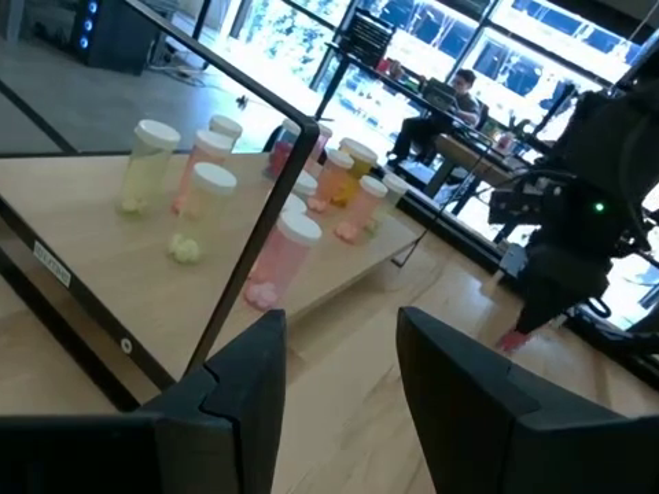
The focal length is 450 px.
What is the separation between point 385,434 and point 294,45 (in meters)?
3.75

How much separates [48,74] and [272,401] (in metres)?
3.13

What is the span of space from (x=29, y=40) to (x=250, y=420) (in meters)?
3.67

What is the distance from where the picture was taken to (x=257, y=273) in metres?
0.28

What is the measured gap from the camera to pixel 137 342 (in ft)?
0.70

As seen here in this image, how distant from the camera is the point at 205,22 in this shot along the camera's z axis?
3865mm

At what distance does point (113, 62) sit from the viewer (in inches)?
119.94

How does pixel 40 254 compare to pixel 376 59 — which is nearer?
pixel 40 254

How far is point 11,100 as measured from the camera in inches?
80.99

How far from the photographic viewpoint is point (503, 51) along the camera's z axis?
3.31m

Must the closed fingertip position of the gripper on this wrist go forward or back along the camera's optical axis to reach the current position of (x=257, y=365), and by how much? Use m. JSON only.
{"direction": "back", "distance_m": 0.036}

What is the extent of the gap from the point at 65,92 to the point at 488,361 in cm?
296.0

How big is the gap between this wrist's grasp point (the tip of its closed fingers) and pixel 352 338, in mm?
285

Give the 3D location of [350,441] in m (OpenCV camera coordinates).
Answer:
(0.013, 0.127, 0.290)

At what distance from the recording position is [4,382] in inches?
8.27

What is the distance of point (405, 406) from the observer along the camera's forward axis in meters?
0.35

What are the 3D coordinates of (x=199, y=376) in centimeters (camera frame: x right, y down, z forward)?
(-2.1, 2.1, 6.9)

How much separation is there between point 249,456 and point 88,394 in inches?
8.02

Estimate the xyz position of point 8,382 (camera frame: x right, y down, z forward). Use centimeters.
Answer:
(-16.2, 6.8, 21.1)

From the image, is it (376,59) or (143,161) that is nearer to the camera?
(143,161)

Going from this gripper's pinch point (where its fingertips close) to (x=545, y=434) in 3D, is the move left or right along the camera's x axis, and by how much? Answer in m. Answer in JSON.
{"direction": "right", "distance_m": 0.022}

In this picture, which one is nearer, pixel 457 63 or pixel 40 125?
pixel 40 125

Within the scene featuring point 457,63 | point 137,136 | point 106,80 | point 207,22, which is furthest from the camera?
point 207,22

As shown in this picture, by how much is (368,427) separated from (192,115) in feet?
10.46

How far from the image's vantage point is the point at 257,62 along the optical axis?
3.77 metres

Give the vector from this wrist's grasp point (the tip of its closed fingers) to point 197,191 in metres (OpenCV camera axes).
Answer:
(-0.083, -0.054, 0.155)

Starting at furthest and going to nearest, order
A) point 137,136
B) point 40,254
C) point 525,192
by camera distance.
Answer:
1. point 525,192
2. point 137,136
3. point 40,254
